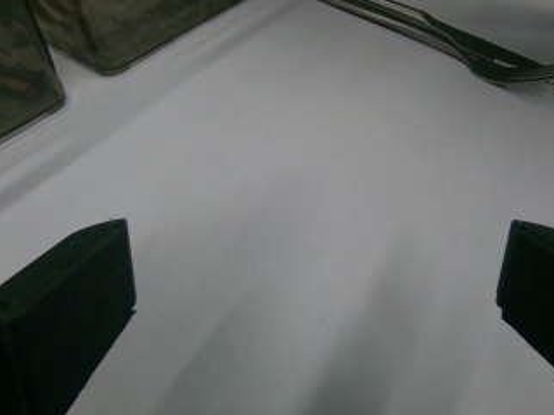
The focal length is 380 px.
Operator: Let me know the depth of the surface at (314, 370). Answer in mm.
Robot: 125 millimetres
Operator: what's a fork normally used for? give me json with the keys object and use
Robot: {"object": "fork", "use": "picking up and eating food"}
Operator: Give the depth of the surface at (457, 21) relative to the camera. Answer in mm.
Robot: 280 millimetres
Operator: Which has the larger depth value, the surface at (414, 305) or the fork located at (521, 70)?
Robot: the fork located at (521, 70)
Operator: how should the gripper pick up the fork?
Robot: grab it gently by the handle and keep clear of the tines.
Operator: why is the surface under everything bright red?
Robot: it isn't red, the surface is a plain whitish grey.
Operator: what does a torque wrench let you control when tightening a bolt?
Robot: how much torque is applied
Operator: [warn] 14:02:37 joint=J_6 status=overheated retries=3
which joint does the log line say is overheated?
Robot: J_6
